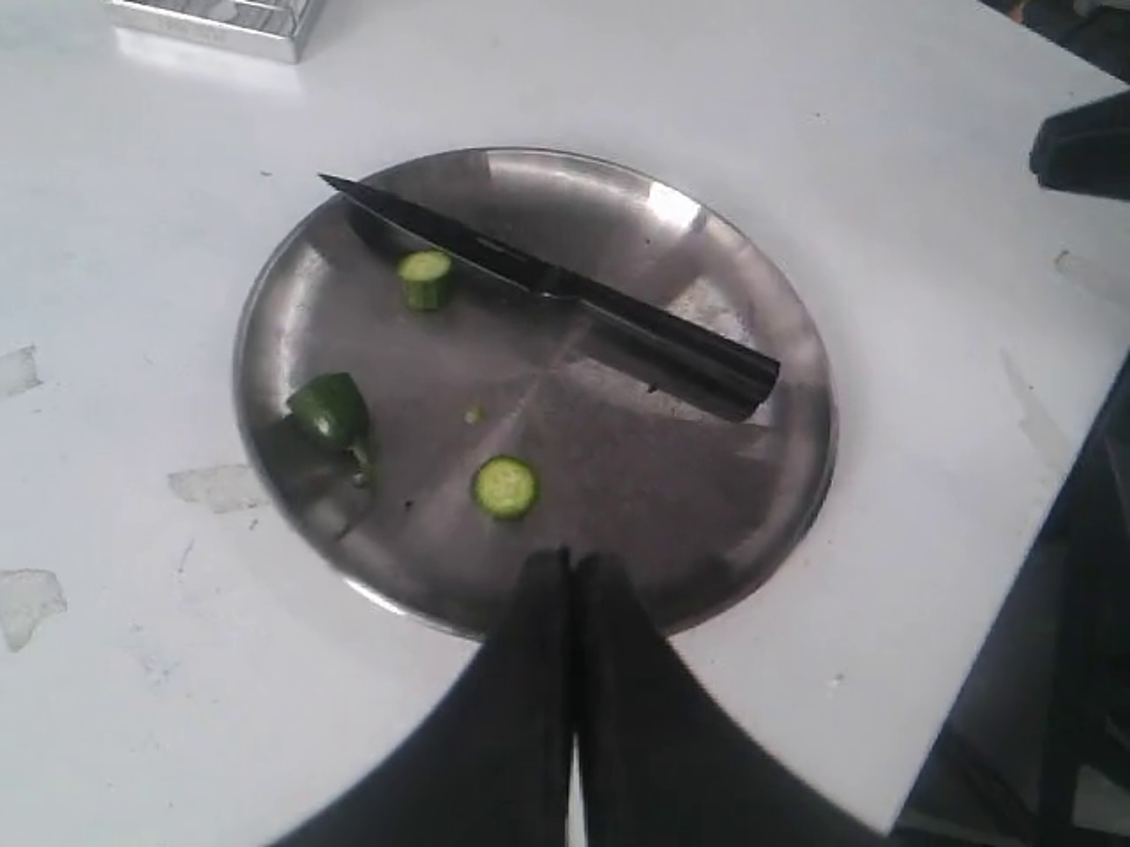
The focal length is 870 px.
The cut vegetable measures 1 inch across.
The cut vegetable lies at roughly 14 inches from the camera.
